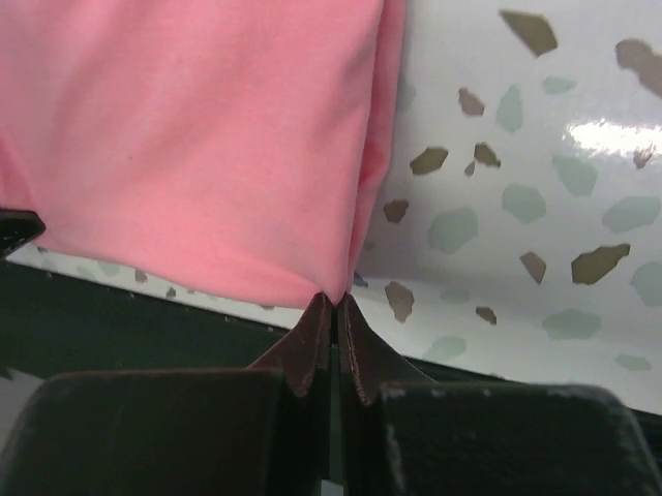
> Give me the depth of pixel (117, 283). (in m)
0.238
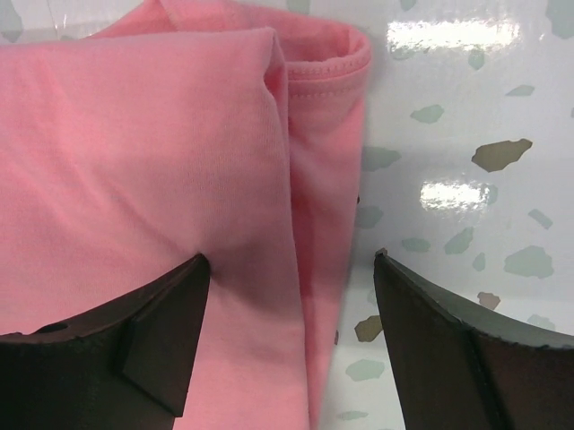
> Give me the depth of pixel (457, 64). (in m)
0.116
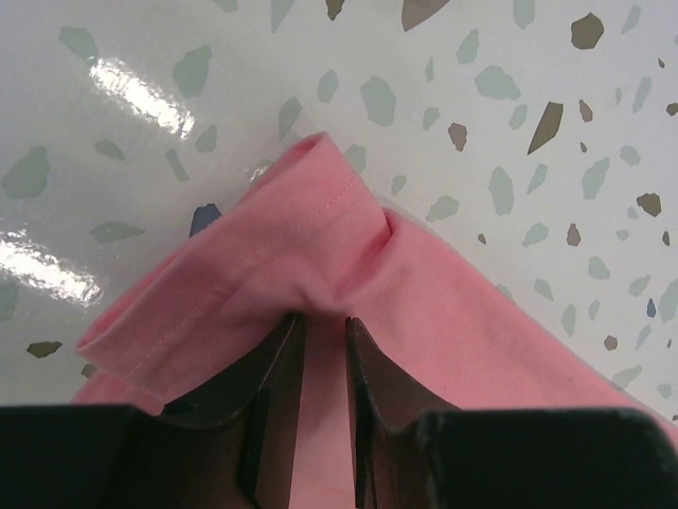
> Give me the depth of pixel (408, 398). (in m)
0.078
